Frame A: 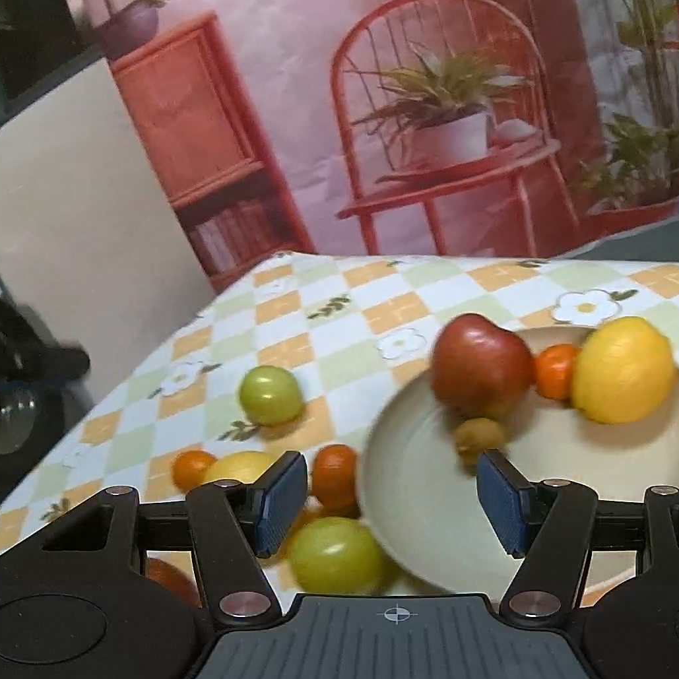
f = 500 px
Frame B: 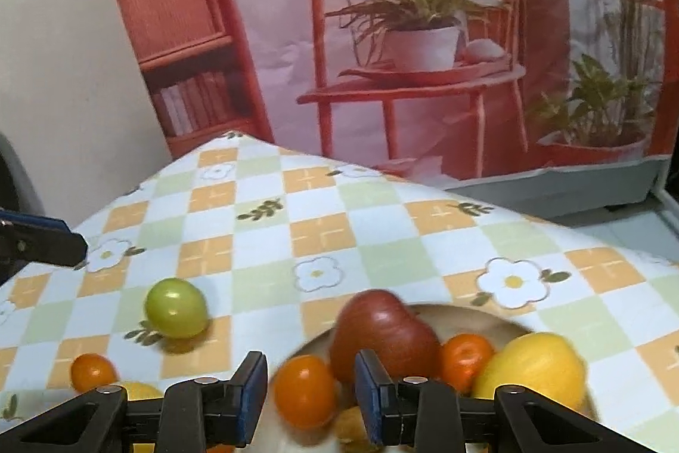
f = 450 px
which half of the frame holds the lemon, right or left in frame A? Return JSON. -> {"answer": "right"}
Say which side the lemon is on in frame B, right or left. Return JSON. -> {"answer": "right"}
